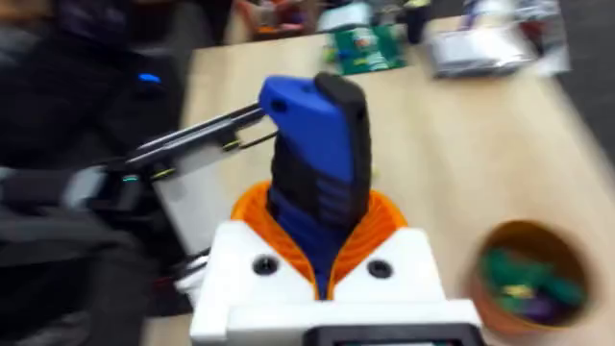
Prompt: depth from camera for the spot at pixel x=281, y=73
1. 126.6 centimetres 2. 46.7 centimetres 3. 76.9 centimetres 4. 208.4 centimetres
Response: 3

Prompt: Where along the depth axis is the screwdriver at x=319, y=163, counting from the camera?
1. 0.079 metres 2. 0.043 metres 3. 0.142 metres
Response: 3

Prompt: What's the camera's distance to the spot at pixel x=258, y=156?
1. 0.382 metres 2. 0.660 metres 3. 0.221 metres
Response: 2

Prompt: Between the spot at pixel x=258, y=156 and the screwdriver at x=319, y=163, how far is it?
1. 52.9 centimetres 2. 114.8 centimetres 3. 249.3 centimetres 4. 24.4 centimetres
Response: 1

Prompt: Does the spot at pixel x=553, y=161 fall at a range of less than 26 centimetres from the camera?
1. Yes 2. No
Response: 2

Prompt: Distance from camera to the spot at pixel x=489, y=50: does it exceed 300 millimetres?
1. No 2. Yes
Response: 2

